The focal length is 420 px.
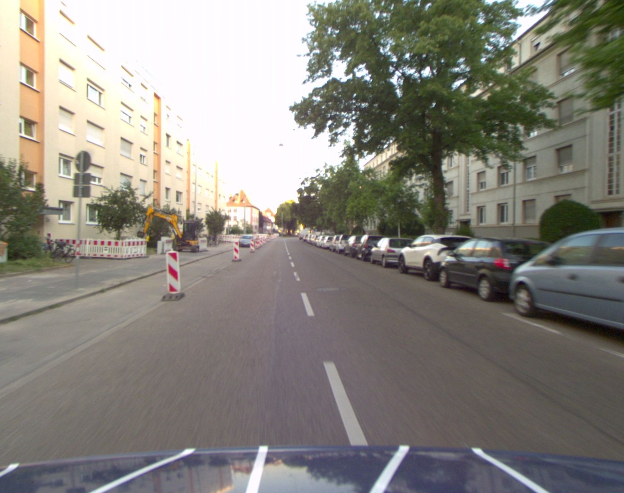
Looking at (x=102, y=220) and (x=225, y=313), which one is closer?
(x=225, y=313)

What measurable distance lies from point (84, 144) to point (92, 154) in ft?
3.83

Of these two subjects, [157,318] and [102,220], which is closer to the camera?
[157,318]

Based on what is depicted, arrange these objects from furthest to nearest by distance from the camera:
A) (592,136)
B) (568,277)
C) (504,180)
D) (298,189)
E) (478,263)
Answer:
(298,189), (504,180), (592,136), (478,263), (568,277)

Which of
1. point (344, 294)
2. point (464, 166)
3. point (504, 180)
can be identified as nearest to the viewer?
point (344, 294)

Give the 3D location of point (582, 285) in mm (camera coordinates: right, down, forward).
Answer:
(3817, 560, 6548)

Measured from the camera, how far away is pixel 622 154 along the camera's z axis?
2397 cm

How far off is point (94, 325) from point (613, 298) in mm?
8292

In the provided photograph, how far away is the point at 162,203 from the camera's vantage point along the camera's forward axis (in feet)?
129

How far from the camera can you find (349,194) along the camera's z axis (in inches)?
2000

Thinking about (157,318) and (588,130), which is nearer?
(157,318)

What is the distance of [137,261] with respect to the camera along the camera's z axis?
21649mm

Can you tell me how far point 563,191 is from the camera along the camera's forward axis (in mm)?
27924

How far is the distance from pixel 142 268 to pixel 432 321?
13754mm

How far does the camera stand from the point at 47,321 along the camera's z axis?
7691 mm

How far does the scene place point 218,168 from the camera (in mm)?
76446

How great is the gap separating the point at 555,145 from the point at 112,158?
98.8ft

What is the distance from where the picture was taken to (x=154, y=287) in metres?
12.9

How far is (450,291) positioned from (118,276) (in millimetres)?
11260

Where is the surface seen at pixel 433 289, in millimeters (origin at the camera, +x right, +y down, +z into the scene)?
(3459, 1273, 12883)

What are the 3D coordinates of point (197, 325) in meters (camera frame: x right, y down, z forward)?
(-2.26, 1.49, 7.74)

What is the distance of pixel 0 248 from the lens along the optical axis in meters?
14.3

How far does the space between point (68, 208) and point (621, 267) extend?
87.5 feet
